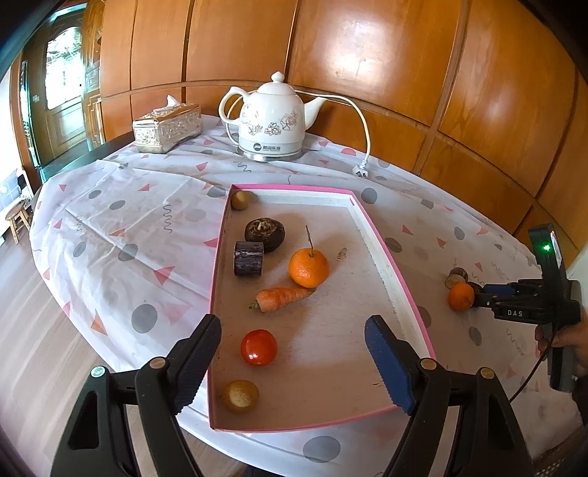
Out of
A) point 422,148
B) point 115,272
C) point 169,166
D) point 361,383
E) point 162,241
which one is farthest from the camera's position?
point 422,148

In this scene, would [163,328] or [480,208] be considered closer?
[163,328]

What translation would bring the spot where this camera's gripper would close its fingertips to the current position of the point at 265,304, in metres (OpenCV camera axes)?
(-0.023, 0.008, 0.064)

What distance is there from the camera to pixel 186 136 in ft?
1.644

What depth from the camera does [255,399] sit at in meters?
0.135

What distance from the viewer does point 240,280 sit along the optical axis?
22.8 centimetres

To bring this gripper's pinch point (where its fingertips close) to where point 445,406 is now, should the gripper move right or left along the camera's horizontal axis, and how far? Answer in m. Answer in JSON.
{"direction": "right", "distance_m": 0.047}

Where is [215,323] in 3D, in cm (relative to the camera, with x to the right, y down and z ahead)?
(-3.8, 3.3, 10.3)

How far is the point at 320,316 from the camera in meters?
0.212

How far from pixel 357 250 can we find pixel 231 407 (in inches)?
9.11

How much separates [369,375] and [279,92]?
493 mm

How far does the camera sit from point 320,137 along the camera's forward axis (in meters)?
0.520

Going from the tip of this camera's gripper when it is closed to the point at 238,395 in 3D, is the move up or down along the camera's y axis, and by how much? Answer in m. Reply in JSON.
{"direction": "down", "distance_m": 0.061}

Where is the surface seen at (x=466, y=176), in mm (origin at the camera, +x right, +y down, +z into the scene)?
(446, -203, 425)

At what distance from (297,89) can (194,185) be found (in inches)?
14.97

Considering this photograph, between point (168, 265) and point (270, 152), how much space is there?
325mm

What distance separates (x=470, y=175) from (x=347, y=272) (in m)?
0.480

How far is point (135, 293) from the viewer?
196mm

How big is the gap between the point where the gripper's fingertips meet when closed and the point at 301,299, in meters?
0.091

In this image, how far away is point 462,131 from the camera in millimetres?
362

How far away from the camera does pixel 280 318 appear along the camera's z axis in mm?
205

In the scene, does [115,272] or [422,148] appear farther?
[422,148]

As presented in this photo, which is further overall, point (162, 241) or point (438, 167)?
point (438, 167)

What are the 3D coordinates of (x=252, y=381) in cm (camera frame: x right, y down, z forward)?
(-3.2, 10.1, 16.0)

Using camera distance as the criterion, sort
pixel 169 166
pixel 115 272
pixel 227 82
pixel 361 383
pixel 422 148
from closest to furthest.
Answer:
pixel 361 383 → pixel 115 272 → pixel 169 166 → pixel 422 148 → pixel 227 82

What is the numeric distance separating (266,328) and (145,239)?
20.0 centimetres

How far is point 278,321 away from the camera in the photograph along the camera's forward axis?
20.2 centimetres
